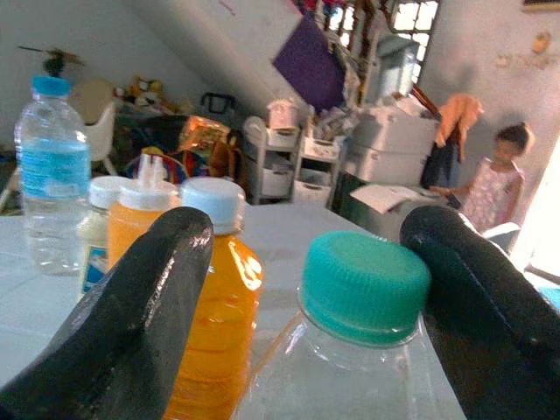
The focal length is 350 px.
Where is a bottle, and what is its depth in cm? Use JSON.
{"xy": [51, 146], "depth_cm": 38.2}
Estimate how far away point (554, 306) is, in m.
0.06
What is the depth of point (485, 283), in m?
0.07
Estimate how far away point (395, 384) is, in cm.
8.9
